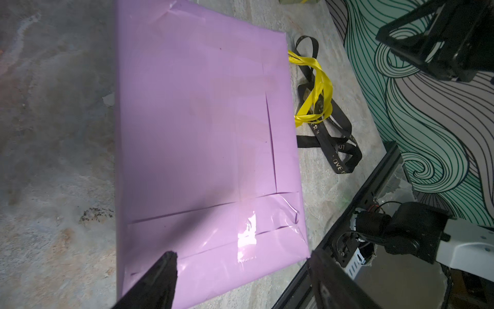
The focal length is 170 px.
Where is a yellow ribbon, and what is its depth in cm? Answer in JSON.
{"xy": [323, 85], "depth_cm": 37.4}
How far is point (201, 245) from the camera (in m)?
0.134
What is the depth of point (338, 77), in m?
0.457
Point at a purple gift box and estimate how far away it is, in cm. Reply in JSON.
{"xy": [208, 195], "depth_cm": 14.1}
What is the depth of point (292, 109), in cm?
18.8
